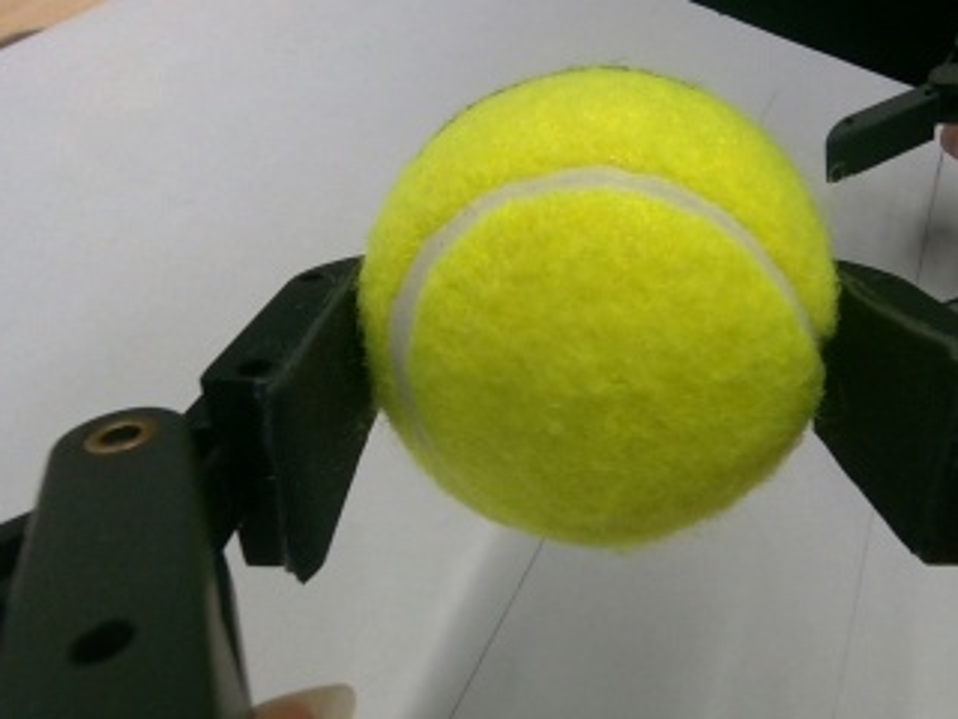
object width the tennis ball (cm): 5.8
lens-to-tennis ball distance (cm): 7.2
